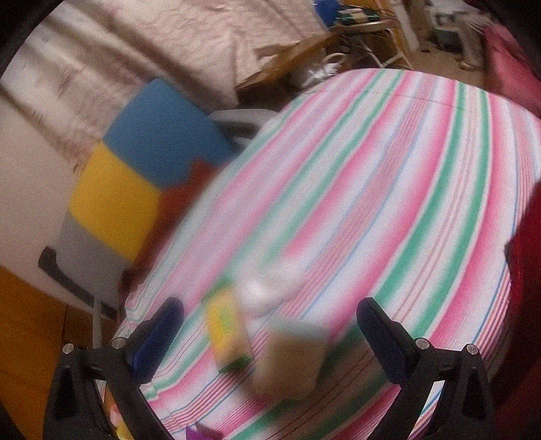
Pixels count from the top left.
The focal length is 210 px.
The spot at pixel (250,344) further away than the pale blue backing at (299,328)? Yep.
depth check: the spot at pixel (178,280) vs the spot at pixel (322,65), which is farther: spot at pixel (322,65)
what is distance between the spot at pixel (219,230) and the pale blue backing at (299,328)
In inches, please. 8.6
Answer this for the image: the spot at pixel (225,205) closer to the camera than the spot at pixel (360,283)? Nope.
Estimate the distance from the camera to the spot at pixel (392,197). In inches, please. 7.3
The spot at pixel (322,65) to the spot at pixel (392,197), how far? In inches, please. 32.7
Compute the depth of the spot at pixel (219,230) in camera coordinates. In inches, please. 12.8
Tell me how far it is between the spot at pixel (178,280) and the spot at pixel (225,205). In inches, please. 6.1
